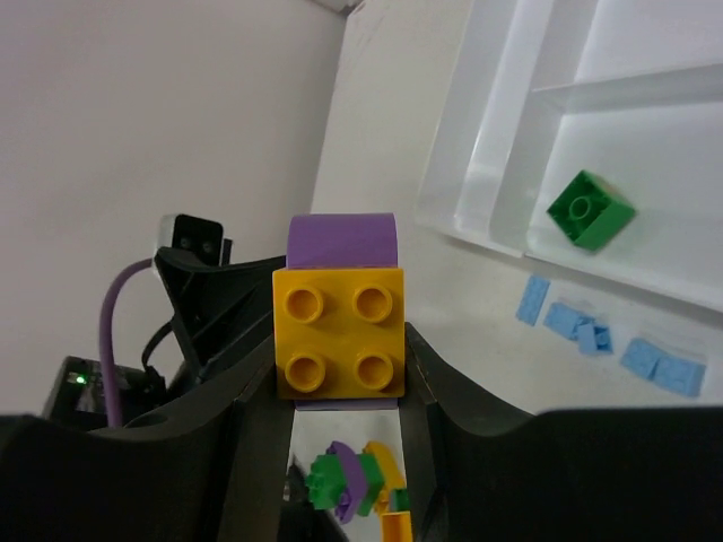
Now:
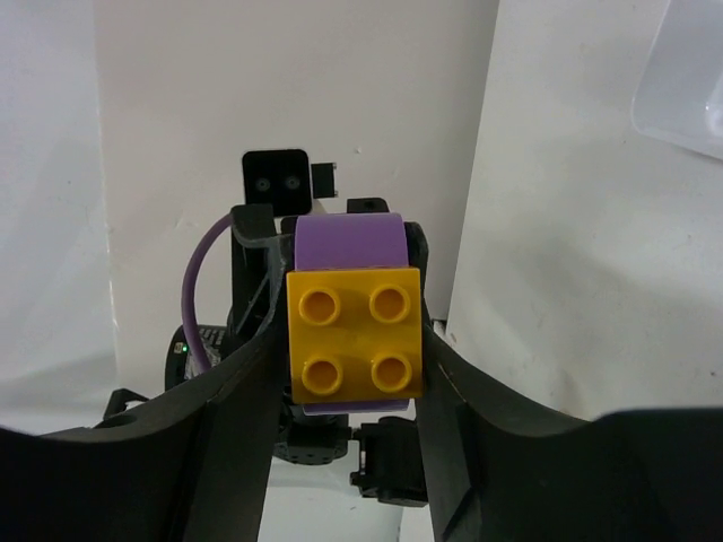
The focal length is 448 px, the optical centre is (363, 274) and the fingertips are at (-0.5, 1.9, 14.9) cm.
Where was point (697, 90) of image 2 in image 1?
[448, 206]
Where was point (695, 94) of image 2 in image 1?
[448, 208]
